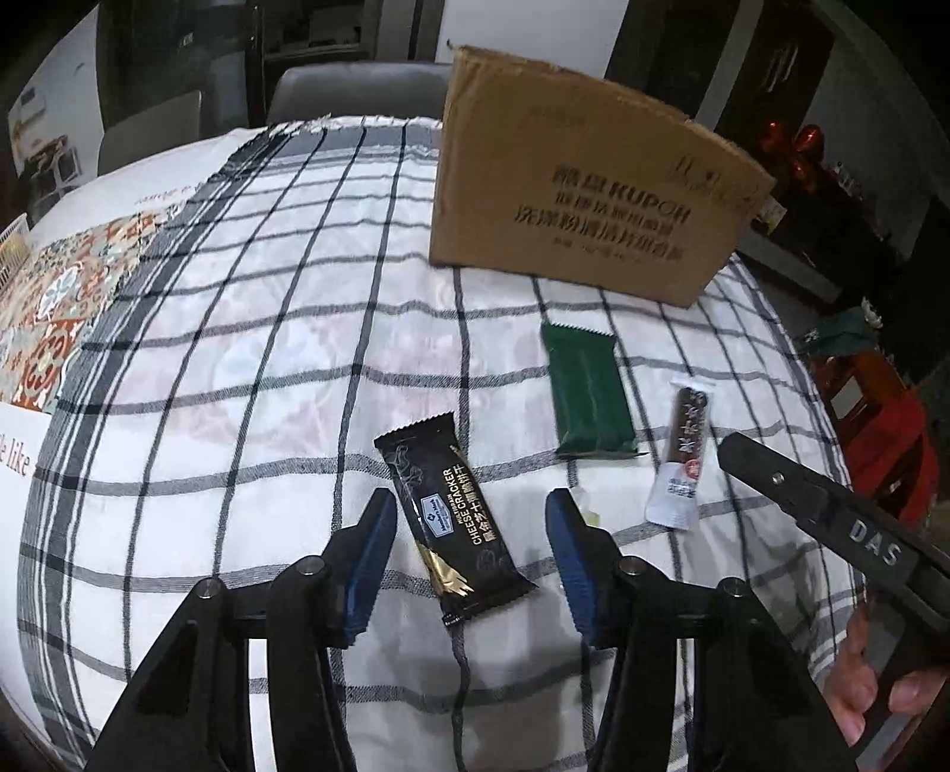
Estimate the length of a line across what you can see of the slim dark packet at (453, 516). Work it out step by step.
True size ≈ 3.4 cm
Endpoints: (412, 532), (485, 504)
Size in the image = sqrt((485 - 412)^2 + (532 - 504)^2) = 78 px
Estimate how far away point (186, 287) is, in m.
0.209
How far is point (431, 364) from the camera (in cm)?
20.3
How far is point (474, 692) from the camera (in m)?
0.119
